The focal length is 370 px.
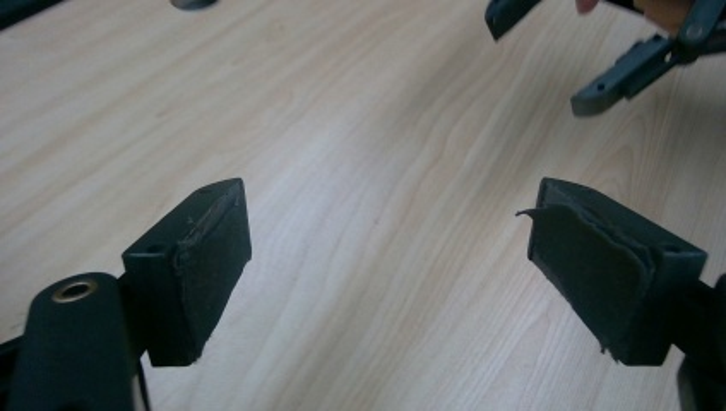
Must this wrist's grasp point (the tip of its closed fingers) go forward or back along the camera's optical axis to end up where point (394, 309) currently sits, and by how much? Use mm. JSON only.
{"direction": "forward", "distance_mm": 100}

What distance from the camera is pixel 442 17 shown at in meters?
0.351

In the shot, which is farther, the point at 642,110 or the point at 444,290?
the point at 642,110

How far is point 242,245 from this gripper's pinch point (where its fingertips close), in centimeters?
4.5

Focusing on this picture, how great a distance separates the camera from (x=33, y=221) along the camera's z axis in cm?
23.1

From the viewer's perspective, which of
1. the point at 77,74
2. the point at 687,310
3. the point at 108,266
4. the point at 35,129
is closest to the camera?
the point at 687,310

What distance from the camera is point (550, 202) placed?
0.309 feet

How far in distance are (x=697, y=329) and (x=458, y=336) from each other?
152mm

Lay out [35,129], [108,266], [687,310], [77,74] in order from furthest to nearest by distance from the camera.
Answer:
[77,74], [35,129], [108,266], [687,310]

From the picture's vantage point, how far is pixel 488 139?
0.277 meters

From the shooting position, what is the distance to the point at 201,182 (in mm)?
250

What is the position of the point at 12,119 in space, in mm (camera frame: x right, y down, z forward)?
(-259, -64, 273)

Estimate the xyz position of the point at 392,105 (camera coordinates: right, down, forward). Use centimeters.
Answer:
(2.3, -7.9, 29.1)

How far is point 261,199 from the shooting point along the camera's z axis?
245mm

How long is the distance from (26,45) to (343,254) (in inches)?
12.99

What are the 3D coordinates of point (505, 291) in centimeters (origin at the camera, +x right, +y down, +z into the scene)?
(8.4, 5.1, 21.8)

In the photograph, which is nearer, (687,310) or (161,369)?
(687,310)

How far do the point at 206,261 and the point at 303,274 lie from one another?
0.477 ft

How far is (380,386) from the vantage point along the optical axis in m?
0.191

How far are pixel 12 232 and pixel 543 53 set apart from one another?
1.377 ft

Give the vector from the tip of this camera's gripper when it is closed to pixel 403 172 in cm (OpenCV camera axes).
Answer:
(1.8, -2.5, 14.8)

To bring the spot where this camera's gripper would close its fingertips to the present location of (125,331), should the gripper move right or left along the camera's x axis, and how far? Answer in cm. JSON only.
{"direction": "left", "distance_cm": 4.7}

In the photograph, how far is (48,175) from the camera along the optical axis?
24.9 cm

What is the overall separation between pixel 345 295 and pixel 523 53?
10.54 inches

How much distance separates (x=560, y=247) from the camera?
0.290 ft

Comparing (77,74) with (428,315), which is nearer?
(428,315)

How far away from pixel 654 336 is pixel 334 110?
0.251m
